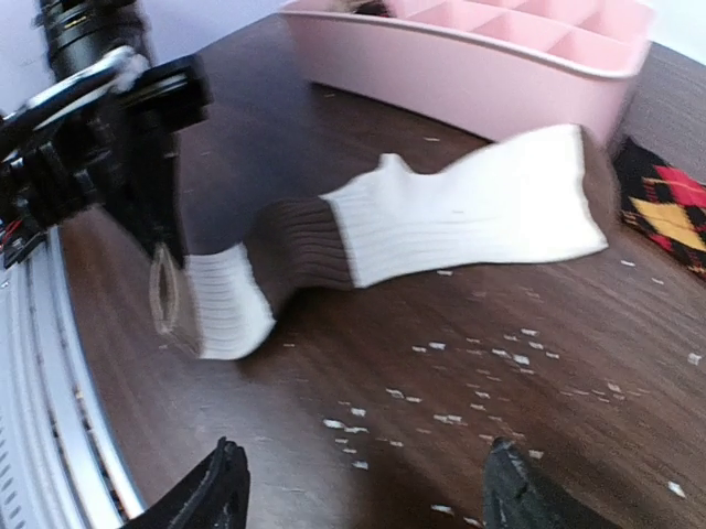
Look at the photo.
Query: If the hand keeps moving straight where it points, how far until the fingertips are level with the pink tray at (496, 68)?
Options: 85 millimetres | 45 millimetres | 161 millimetres
Result: 161 millimetres
Query: If the hand keeps moving straight where it points, how far until the fingertips are level with the sock at (511, 203)?
Options: 72 millimetres | 134 millimetres
Result: 134 millimetres
Query: Determine, in the wrist camera frame, whether the TCP must shift up or down to point straight at the sock at (511, 203).
Options: up | down
Result: up
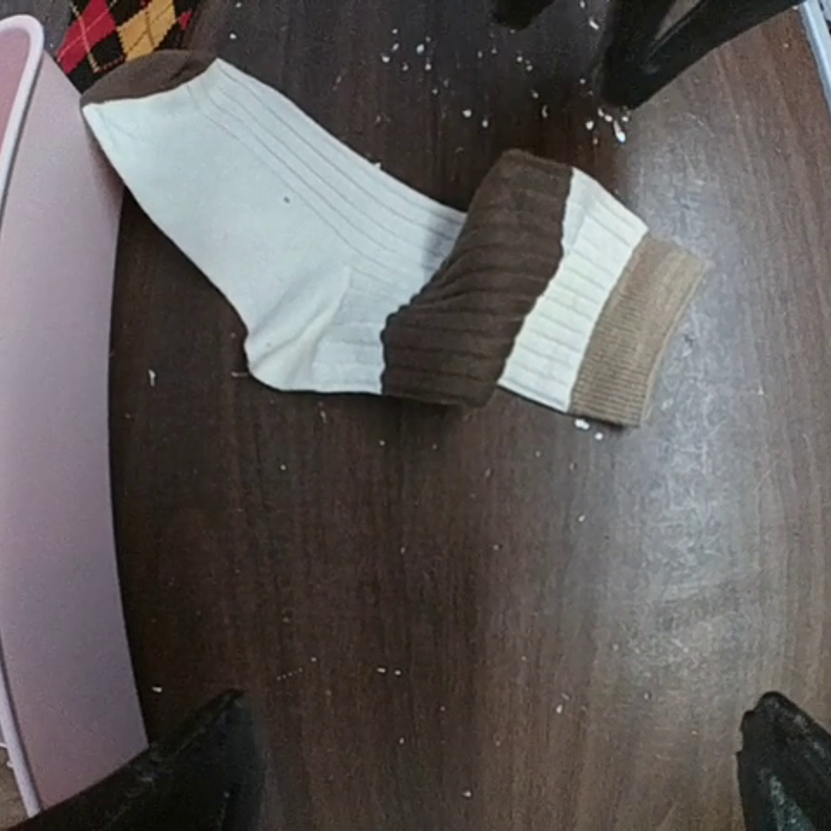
Query: If the hand keeps moving straight where it points, how far until the fingertips are level with the sock at (362, 286)?
Options: 89 millimetres | 134 millimetres
Result: 134 millimetres
Query: If the hand keeps moving straight where it points, how far until the fingertips are level with the pink tray at (23, 198)?
Options: 58 millimetres | 115 millimetres | 82 millimetres
Result: 82 millimetres
Query: Determine, in the wrist camera frame, whether the TCP must shift up or down to point straight at the sock at (362, 286).
Options: down | up
Result: up
